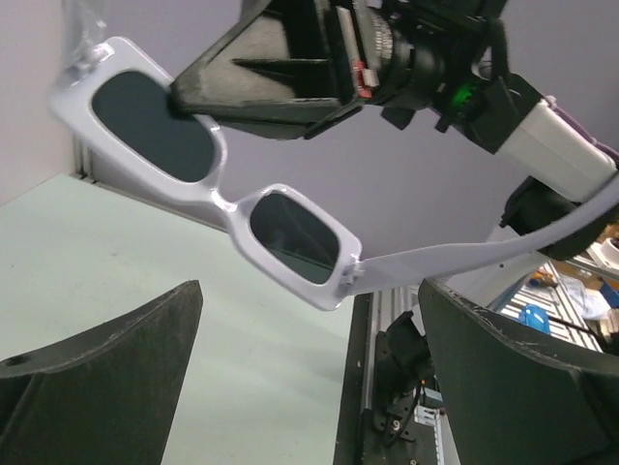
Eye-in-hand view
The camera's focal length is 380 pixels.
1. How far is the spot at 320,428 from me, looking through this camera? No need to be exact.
Depth: 556 millimetres.
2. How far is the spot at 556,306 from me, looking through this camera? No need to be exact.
Depth: 1000 millimetres.
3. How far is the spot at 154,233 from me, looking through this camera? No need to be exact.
Depth: 773 millimetres.
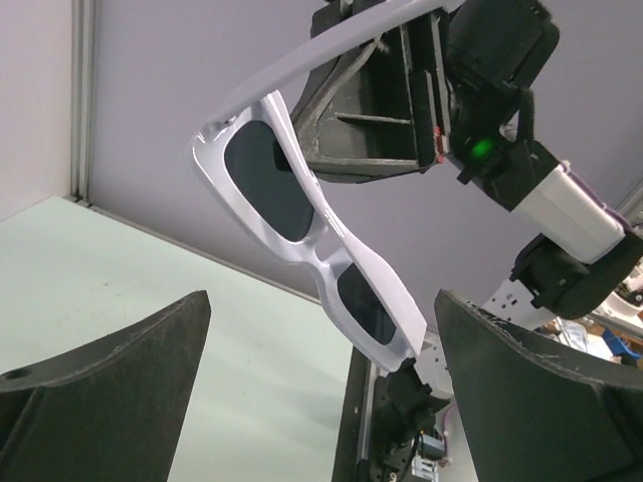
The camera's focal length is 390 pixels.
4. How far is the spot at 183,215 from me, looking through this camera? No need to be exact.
Depth: 887 millimetres.
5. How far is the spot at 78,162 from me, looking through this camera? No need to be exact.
Depth: 845 millimetres.
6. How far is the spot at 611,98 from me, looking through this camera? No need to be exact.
Depth: 629 millimetres.
